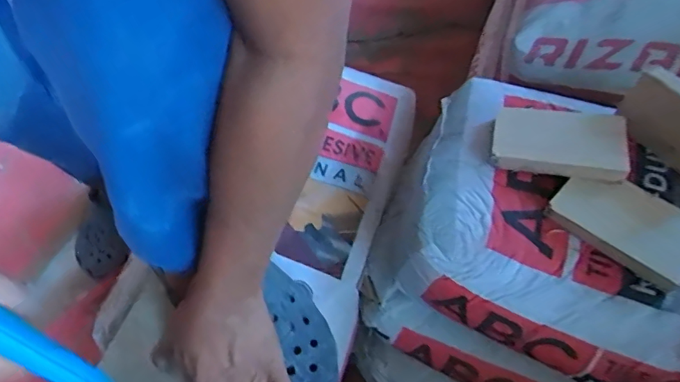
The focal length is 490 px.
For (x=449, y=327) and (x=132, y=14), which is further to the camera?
(x=449, y=327)

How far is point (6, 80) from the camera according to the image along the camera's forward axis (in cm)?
55.0

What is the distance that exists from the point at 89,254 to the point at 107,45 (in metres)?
0.831

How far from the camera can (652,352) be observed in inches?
19.67

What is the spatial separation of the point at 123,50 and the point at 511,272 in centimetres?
42.0

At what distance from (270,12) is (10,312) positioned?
0.928ft

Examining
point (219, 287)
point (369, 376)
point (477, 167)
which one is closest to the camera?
point (219, 287)

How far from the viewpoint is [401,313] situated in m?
0.587

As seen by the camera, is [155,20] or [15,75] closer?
[155,20]

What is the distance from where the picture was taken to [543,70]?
25.33 inches

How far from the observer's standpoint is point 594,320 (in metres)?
0.506

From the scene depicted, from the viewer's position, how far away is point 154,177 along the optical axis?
0.306m

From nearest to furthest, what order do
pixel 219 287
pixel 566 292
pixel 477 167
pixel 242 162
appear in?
pixel 242 162, pixel 219 287, pixel 566 292, pixel 477 167

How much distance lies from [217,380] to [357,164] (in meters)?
0.343

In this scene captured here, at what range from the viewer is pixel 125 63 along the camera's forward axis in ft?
0.718

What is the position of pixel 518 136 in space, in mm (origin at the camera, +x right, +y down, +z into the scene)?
(181, -59, 561)

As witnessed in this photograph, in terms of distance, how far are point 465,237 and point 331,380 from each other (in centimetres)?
19.1

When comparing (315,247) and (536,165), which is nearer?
(536,165)

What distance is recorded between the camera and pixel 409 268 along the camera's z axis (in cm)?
55.5

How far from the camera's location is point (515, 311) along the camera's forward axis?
19.82 inches

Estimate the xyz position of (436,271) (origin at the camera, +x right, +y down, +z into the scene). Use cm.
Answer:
(8.9, 7.8, 51.6)

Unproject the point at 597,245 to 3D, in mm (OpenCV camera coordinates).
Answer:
(234, 49, 521)

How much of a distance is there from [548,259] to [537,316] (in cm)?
5.5
